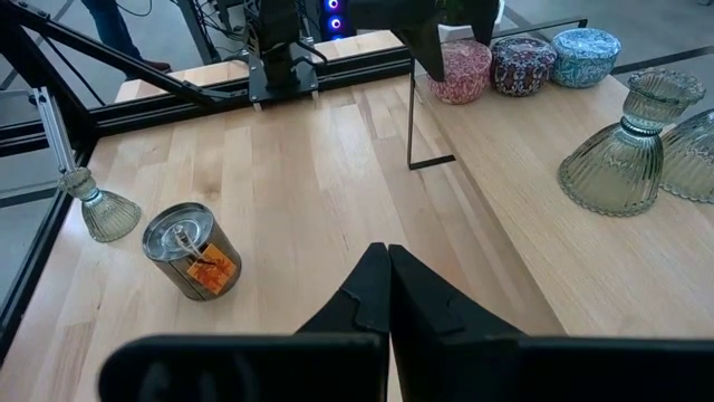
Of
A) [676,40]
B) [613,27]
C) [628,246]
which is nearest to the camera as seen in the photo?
[628,246]

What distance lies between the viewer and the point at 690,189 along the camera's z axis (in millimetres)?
266

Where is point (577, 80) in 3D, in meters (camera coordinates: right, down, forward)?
(0.225, -0.119, 0.359)

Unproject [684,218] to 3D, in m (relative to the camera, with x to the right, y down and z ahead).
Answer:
(0.240, 0.013, 0.259)

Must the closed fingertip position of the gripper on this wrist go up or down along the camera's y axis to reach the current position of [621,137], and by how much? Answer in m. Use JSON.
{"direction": "up", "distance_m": 0.063}

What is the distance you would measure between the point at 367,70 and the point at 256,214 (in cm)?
35.7

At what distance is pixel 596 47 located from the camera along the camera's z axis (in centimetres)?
34.6

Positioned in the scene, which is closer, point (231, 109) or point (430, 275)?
point (430, 275)

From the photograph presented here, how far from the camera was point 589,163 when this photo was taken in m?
0.274

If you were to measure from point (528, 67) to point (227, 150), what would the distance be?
1.483 feet

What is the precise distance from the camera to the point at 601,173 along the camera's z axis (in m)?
0.266

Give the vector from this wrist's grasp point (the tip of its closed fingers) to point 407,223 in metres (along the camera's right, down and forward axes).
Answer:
(0.058, 0.012, 0.351)

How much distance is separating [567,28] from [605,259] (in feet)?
0.896

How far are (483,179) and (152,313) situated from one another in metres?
0.390

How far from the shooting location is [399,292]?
83mm

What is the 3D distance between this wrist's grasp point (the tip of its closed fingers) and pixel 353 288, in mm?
36

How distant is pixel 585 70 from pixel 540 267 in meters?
0.223

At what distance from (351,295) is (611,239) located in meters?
0.260

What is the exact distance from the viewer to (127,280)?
44.6 centimetres

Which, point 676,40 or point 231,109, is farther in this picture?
point 676,40

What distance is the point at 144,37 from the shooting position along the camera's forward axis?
105.13 inches

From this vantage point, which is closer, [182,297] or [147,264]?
[182,297]

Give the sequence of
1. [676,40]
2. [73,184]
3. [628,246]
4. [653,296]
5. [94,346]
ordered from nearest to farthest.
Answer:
[653,296] → [628,246] → [94,346] → [73,184] → [676,40]

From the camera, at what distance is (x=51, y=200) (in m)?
0.552

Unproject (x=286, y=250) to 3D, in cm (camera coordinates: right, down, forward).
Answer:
(-8.5, 6.4, 45.2)

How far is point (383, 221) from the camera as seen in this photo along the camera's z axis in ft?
1.532

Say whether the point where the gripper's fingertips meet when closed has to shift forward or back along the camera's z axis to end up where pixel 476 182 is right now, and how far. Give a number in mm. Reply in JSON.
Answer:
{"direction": "forward", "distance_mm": 194}
